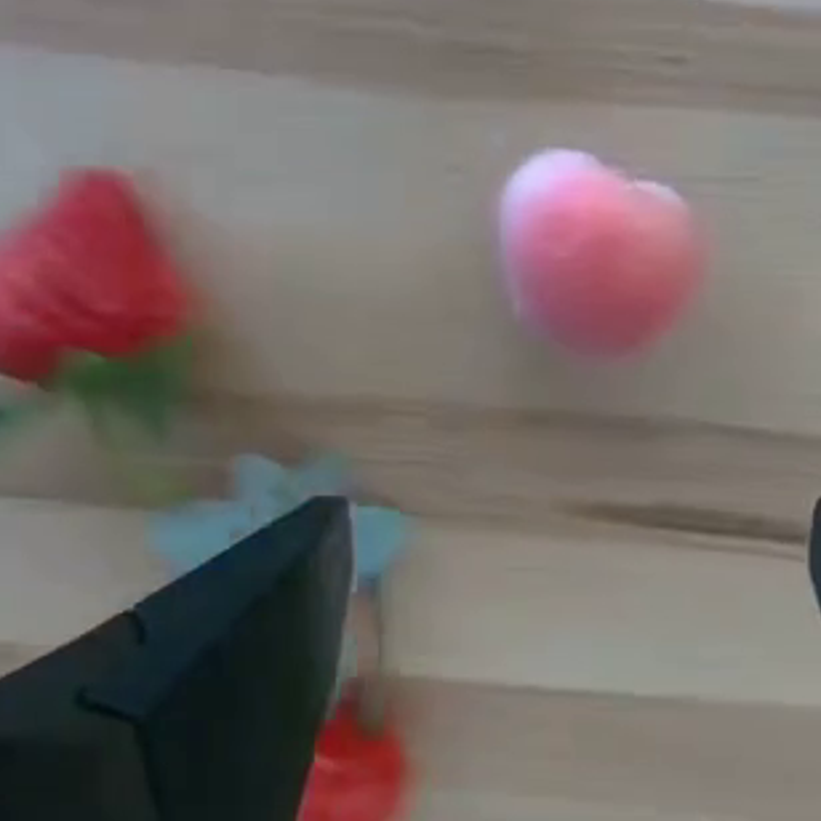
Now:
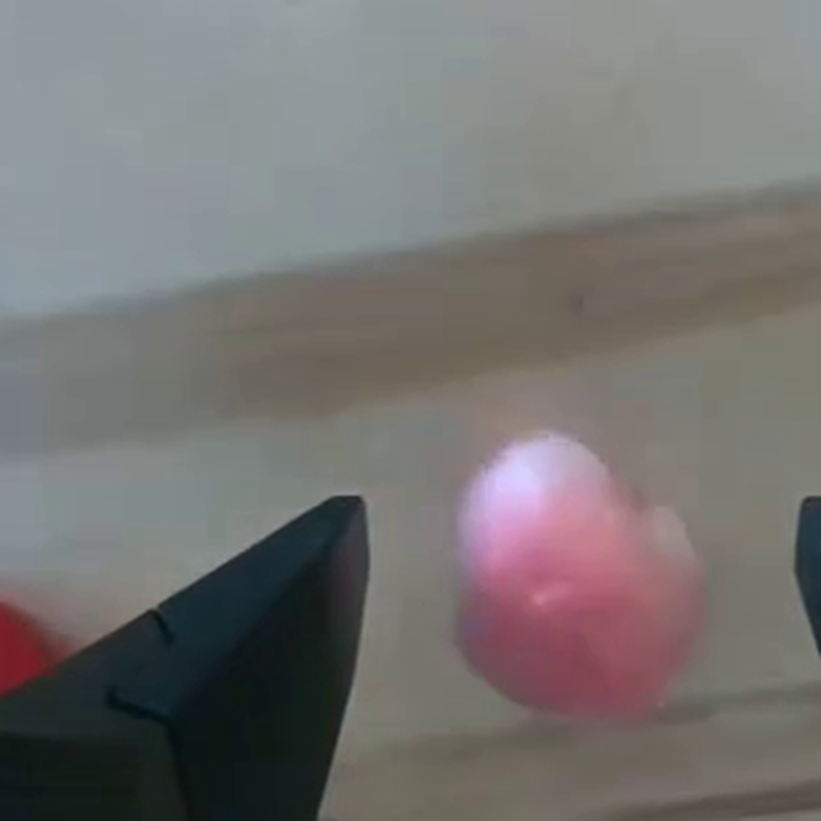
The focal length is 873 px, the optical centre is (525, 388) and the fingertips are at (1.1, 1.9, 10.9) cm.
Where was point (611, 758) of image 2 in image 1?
[590, 453]
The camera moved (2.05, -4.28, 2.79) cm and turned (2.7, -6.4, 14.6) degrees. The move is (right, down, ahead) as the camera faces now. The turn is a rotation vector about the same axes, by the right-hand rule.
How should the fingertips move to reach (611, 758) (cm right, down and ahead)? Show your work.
Same point in image 1: (590, 453)
Lens distortion: small
Corrected for the turn = (590, 453) rotated by (-2.7, 6.4, -14.6) degrees = (709, 464)
Disparity in y = 464 - 758 = -294 px
Pixels from centre = 464 - 388 = 76 px
Depth = (focal length * move down - pixels from centre * move ahead) / disparity = (873 * (-4.28) - 76 * 2.79) / (-294) = (-3736.44 - 212.04) / (-294) = -3948.48 / (-294) = 13.4 cm
Right of the camera = (x - centre x) * depth / focal length = (611 - 525) * 13.4 / 873 = 1.3 cm
Down from the camera = (y - centre y) * depth / focal length = (758 - 388) * 13.4 / 873 = 5.7 cm
Offset = (right, down, depth) - fingertips = (1.3, 5.7, 13.4) - (1.1, 1.9, 10.9) = (0.2, 3.8, 2.5) cm
Is that point where the fingertips would close? no
